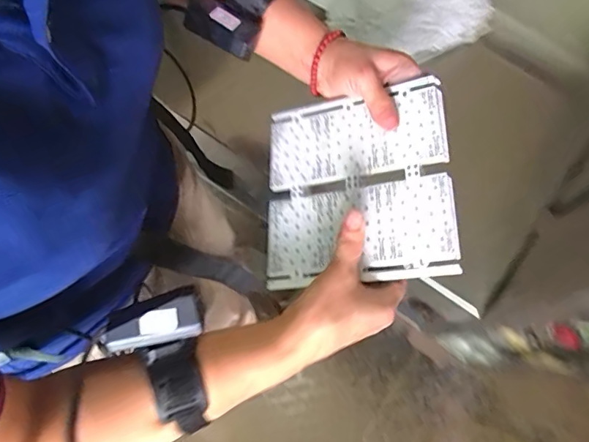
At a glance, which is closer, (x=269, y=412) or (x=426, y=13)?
(x=426, y=13)

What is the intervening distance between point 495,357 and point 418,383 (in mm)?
222

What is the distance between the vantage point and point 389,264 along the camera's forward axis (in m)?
0.377

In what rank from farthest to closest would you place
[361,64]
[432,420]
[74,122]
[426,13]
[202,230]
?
[432,420]
[202,230]
[426,13]
[361,64]
[74,122]

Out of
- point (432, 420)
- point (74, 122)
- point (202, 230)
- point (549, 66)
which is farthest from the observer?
point (432, 420)

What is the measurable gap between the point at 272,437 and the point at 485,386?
551mm

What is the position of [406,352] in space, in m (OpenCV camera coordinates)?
(0.295, 0.346, 1.245)

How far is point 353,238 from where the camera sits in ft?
1.196

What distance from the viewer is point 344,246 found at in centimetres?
36.4

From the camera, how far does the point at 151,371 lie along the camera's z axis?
32.6cm

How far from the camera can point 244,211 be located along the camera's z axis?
4.275 ft

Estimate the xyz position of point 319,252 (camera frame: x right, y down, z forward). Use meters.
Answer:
(0.021, 0.027, 0.405)

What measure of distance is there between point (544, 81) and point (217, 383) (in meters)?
0.942

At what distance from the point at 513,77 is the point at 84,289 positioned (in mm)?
971

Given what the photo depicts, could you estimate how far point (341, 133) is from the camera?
44.1 cm

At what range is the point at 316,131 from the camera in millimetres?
449

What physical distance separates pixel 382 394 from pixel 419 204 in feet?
3.134

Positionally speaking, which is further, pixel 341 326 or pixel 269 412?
pixel 269 412

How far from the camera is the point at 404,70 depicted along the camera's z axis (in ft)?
1.420

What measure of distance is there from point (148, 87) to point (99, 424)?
0.738ft

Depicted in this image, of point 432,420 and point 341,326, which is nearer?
point 341,326

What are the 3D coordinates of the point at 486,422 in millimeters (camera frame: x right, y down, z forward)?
(473, 497, 1169)

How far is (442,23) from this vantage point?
2.207ft
